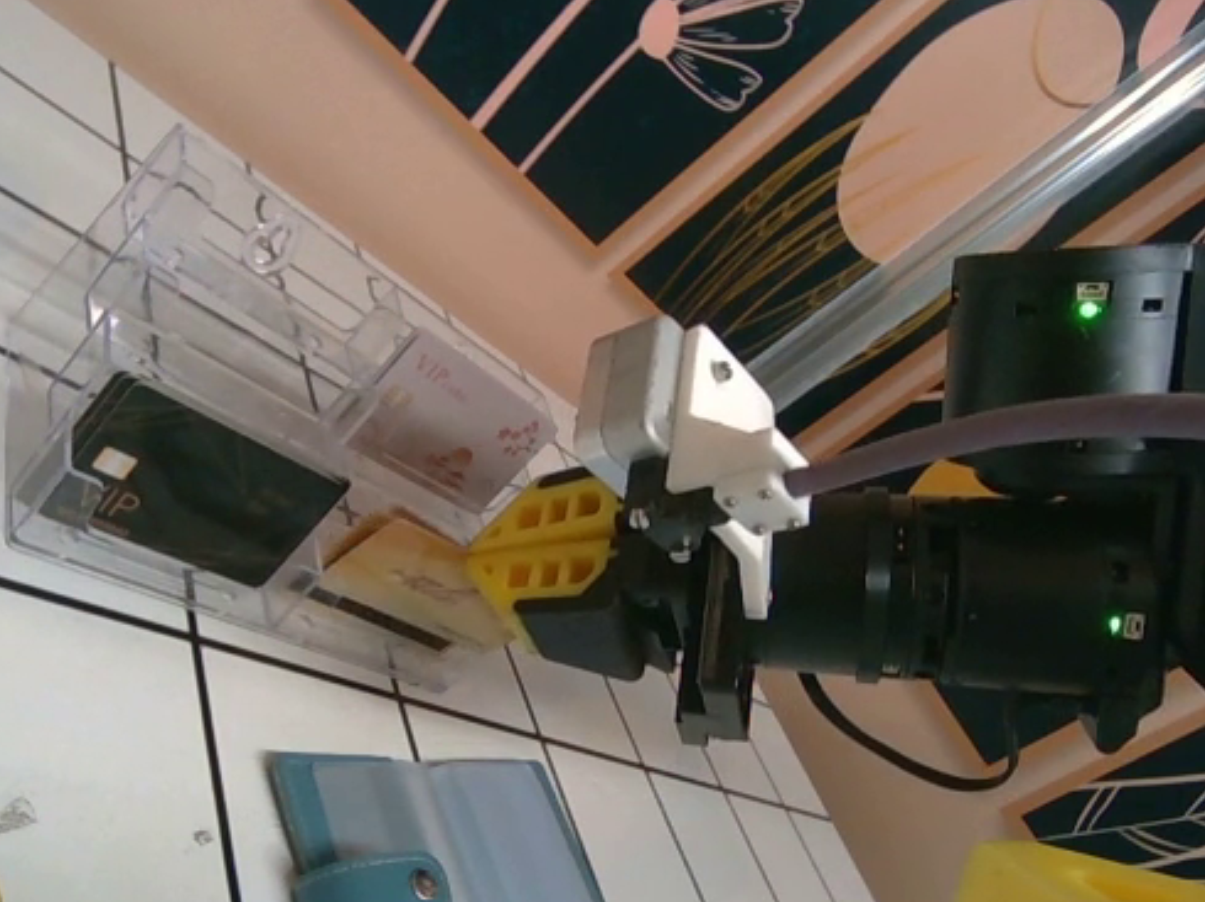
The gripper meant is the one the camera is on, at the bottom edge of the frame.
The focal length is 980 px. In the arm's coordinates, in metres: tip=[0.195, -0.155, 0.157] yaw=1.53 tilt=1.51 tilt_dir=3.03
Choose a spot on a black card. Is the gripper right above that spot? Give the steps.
Black card: at (210, 482)
Spot straight below the gripper: below the picture
Error right in the picture: about -0.006 m
Error up in the picture: about 0.201 m
Picture right, in the arm's axes = (cos(yaw), sin(yaw)) = (cos(1.53), sin(1.53)) = (0.041, 0.999)
Picture up, in the arm's axes = (-sin(yaw), cos(yaw)) = (-0.999, 0.041)
Move = error right * picture right + error up * picture up = -0.006 * (0.041, 0.999) + 0.201 * (-0.999, 0.041) = (-0.201, 0.002) m
Target = tip + move = (0.195, -0.155) + (-0.201, 0.002) = (-0.006, -0.153) m
Length of the move = sqrt((-0.201)^2 + 0.002^2) = 0.201 m
Lined up (within 0.02 m)? 0.201 >= 0.02, so no
